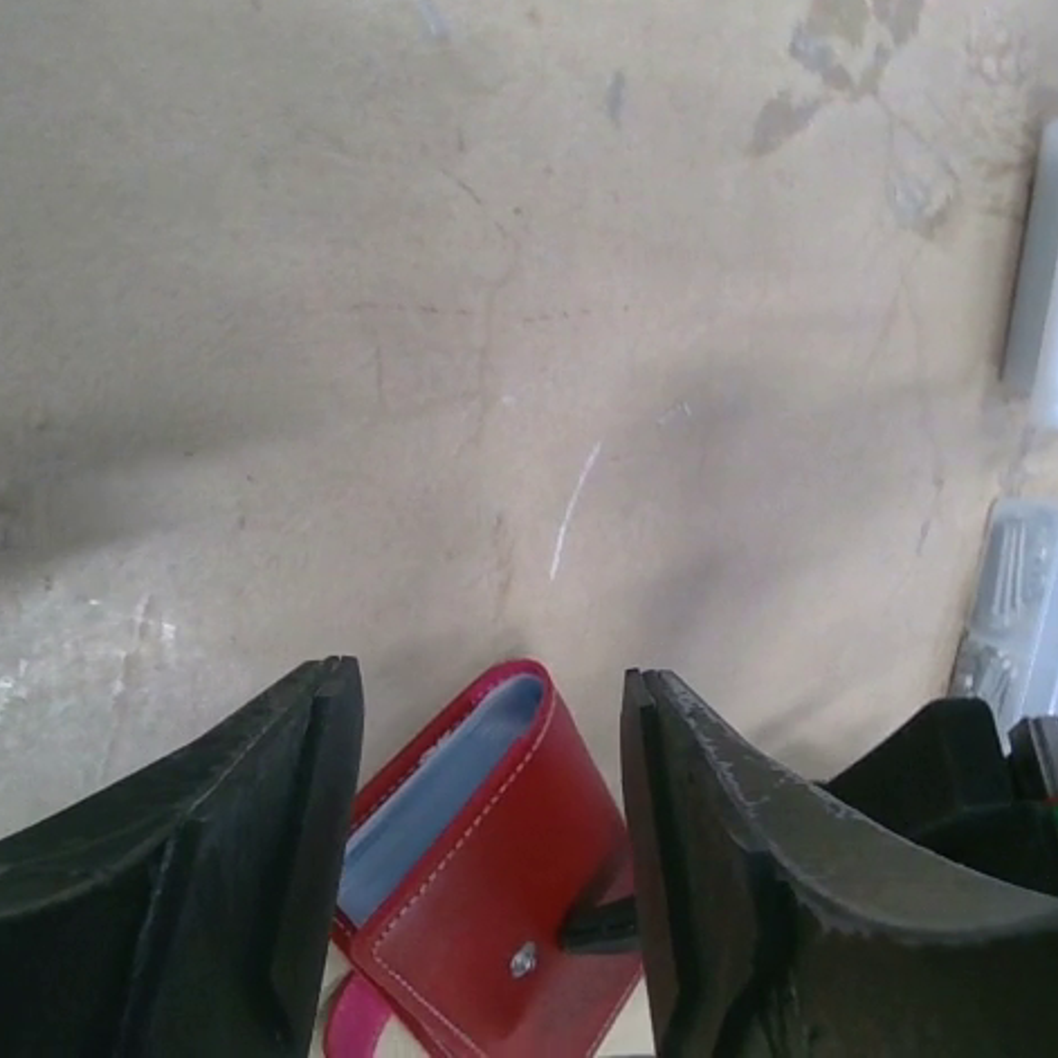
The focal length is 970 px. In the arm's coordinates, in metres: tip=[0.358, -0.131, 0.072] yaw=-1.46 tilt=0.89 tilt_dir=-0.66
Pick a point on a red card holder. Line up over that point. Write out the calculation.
Red card holder: at (468, 969)
Where the gripper would land: (292, 588)
Offset right in the picture: about 0.030 m
Offset up in the picture: about -0.095 m
Picture right, in the arm's axes = (cos(yaw), sin(yaw)) = (cos(-1.46), sin(-1.46)) = (0.111, -0.994)
Picture up, in the arm's axes = (-sin(yaw), cos(yaw)) = (0.994, 0.111)
Move = offset right * picture right + offset up * picture up = 0.030 * (0.111, -0.994) + (-0.095) * (0.994, 0.111) = (-0.091, -0.040) m
New position = tip + move = (0.358, -0.131) + (-0.091, -0.040) = (0.267, -0.171) m
Distance to move = sqrt((-0.091)^2 + (-0.040)^2) = 0.099 m
Lined up to begin with (within 0.02 m)? 0.099 >= 0.02, so no
